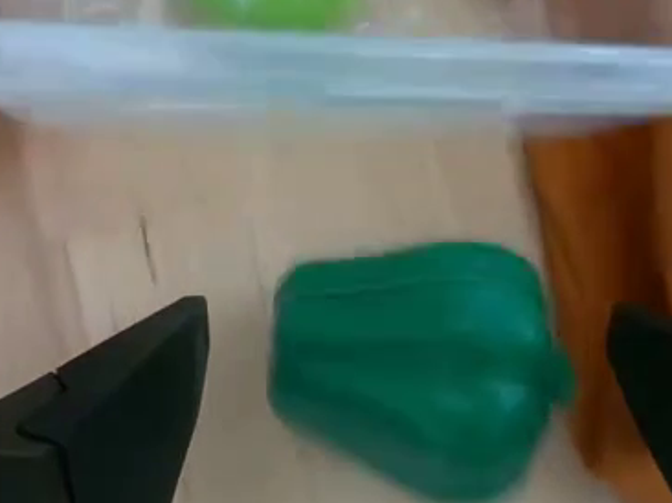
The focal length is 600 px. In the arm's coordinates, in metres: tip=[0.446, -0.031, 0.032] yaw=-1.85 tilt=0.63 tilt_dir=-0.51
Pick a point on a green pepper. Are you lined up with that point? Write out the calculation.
Green pepper: pixel (421, 369)
Spot straight below the gripper: (408, 328)
Error right in the picture ≈ 0.000 m
Error up in the picture ≈ -0.007 m
Picture right, in the arm's axes = (cos(yaw), sin(yaw)) = (cos(-1.85), sin(-1.85)) = (-0.276, -0.961)
Picture up, in the arm's axes = (-sin(yaw), cos(yaw)) = (0.961, -0.276)
Move = error right * picture right + error up * picture up = 0.000 * (-0.276, -0.961) + (-0.007) * (0.961, -0.276) = (-0.007, 0.002) m
Target = tip + move = (0.446, -0.031) + (-0.007, 0.002) = (0.439, -0.029) m
Length of the move = sqrt((-0.007)^2 + 0.002^2) = 0.007 m
Lined up (within 0.02 m)? 0.007 < 0.02, so yes
